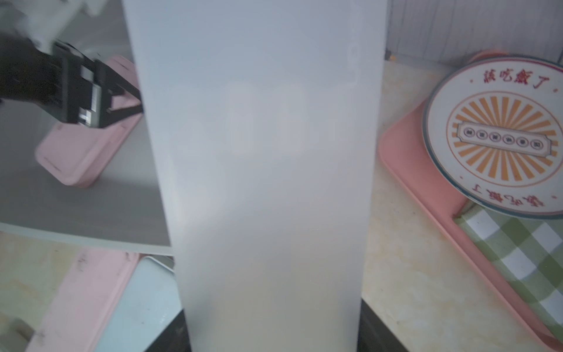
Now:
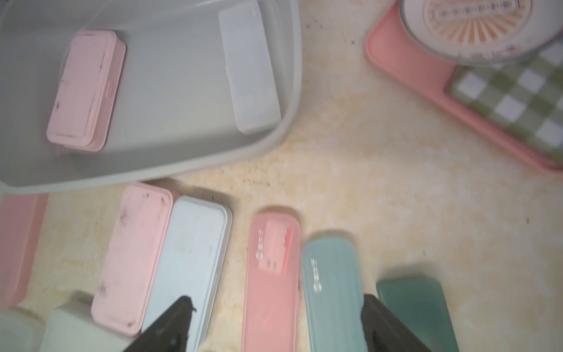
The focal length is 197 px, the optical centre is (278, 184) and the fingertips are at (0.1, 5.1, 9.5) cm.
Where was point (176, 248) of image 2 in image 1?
[129, 315]
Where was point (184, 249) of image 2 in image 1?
[137, 319]
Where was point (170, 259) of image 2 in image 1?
[119, 323]
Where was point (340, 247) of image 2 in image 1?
out of view
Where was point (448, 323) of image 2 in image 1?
out of view
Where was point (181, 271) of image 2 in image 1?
[127, 340]
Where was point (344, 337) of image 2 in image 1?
out of view
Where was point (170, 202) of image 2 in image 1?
[134, 258]
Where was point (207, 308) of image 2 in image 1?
out of view
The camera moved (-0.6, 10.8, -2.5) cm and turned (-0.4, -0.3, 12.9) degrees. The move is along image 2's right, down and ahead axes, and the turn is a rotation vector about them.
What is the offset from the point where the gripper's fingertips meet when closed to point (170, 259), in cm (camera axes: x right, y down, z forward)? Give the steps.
Same point in image 1: (119, 323)
Lens distortion: small
Corrected for the turn = (119, 323) rotated by (0.4, 0.3, -12.9) degrees = (156, 352)
Parallax in y = 352 − 259 = 93 px
Pixels from centre = 352 − 184 = 168 px
Depth = (focal length × move down − pixels from centre × move ahead) / parallax = (197 × 10.8 − 168 × (-2.5)) / 93 = (2127.6 − (-420)) / 93 = 2547.6 / 93 = 27.4 cm
Right of the camera ≈ -14.9 cm
Down from the camera ≈ 9.6 cm
From the fingertips = (right, down, depth) − fingertips = (-14.9, 9.6, 27.4) − (0.1, 5.1, 9.5) = (-15.0, 4.5, 17.9) cm
Would closing now pinch that exact spot? no
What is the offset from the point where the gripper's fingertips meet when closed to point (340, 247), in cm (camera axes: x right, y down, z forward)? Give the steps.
Same point in image 1: out of view, so can't triangulate
Depth by eye ≈ 26.4 cm
Right of the camera ≈ 8.4 cm
Down from the camera ≈ 7.8 cm
From the fingertips = (right, down, depth) − fingertips = (8.4, 7.8, 26.4) − (0.1, 5.1, 9.5) = (8.3, 2.7, 16.9) cm
Would closing now pinch that exact spot? no
